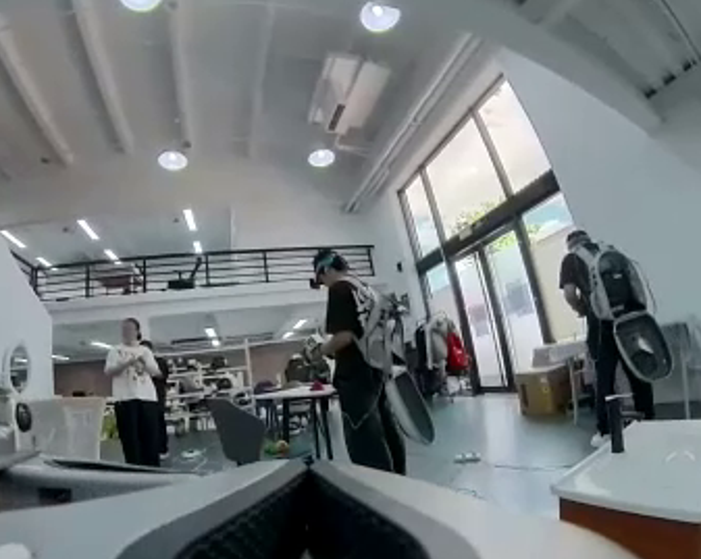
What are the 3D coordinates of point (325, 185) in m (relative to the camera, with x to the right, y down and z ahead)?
(-0.597, -2.354, 7.746)

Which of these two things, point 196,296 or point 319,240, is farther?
point 319,240

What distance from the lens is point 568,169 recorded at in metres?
3.092

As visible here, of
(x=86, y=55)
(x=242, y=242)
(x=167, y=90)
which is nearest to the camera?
(x=86, y=55)

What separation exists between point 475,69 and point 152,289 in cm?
710.9

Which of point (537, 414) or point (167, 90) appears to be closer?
point (537, 414)

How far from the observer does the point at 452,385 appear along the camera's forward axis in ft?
16.695

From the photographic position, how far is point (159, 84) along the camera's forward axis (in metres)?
4.809

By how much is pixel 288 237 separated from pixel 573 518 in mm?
7079

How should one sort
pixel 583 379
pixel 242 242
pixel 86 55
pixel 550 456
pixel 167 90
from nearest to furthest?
pixel 550 456
pixel 583 379
pixel 86 55
pixel 167 90
pixel 242 242

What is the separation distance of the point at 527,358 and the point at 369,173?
15.193 ft

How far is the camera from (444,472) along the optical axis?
2027mm

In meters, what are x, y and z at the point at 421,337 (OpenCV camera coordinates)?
(1.299, 1.046, 5.634)

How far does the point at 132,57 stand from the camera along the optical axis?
161.38 inches

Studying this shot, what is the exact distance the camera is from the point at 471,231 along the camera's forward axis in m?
5.037

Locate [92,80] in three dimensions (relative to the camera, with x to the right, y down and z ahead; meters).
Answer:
(-4.531, -3.791, 4.123)

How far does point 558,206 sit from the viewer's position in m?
3.636

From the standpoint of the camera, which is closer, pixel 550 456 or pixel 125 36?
pixel 550 456

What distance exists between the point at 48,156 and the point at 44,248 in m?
2.530

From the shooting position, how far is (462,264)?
5.399 meters

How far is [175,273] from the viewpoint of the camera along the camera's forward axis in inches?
245.89

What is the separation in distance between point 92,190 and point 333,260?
7213mm

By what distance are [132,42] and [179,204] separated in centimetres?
350.8
